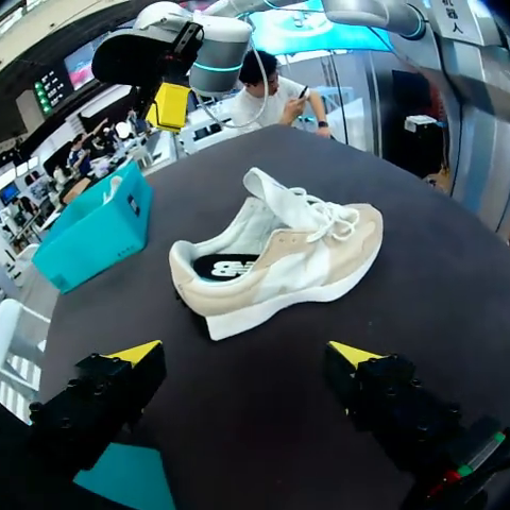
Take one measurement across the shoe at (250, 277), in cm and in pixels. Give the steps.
Physical span ≈ 19.6 cm
Endpoints: (206, 322), (327, 202)
Span in the image = √((327 − 206)² + (322 − 202)²) = 170 px
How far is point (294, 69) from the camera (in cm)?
259.5
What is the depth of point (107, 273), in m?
0.45
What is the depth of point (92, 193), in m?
0.65
